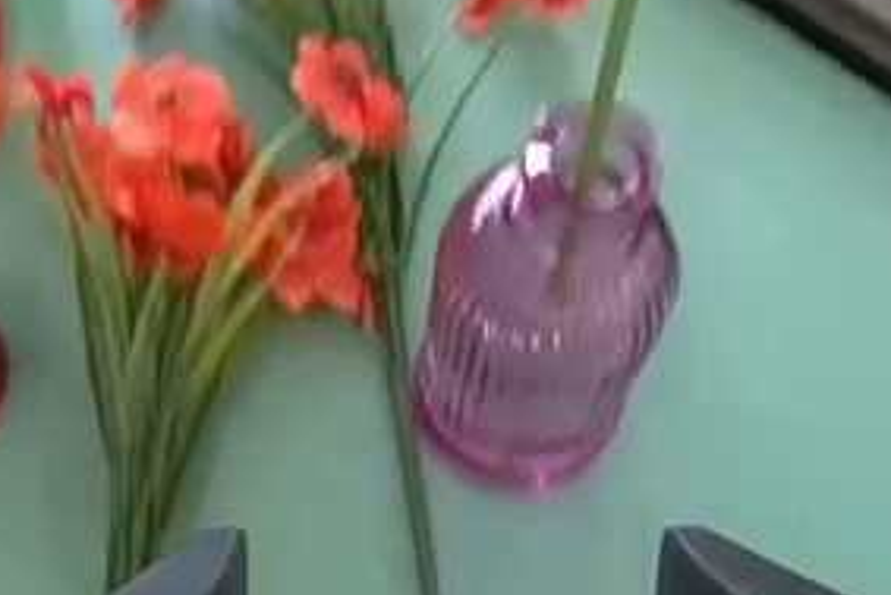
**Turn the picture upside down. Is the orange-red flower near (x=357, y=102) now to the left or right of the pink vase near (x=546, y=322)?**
right

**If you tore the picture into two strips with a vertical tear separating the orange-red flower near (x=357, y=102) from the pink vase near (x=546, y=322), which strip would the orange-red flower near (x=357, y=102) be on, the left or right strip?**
left

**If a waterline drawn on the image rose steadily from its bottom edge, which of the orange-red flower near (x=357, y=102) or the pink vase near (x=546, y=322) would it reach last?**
the orange-red flower

